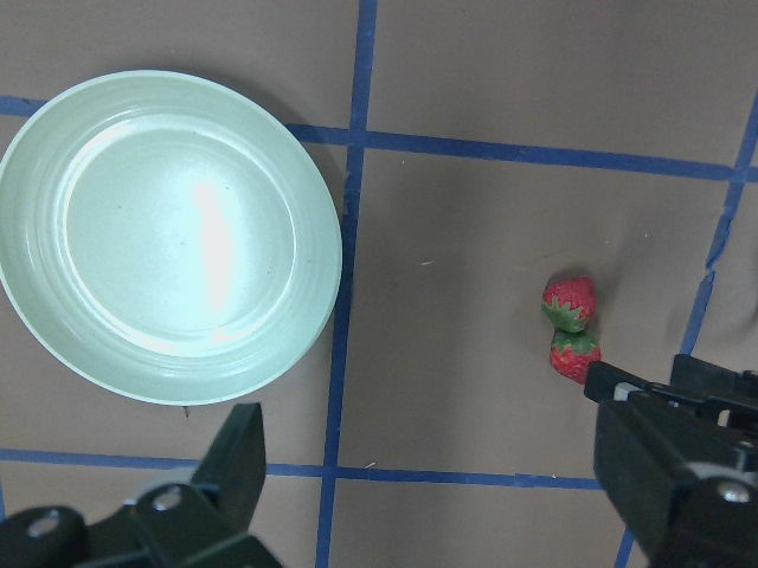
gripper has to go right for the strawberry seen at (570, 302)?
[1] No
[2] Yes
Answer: [2]
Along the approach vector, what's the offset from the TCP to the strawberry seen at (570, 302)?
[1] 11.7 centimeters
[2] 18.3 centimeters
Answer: [2]
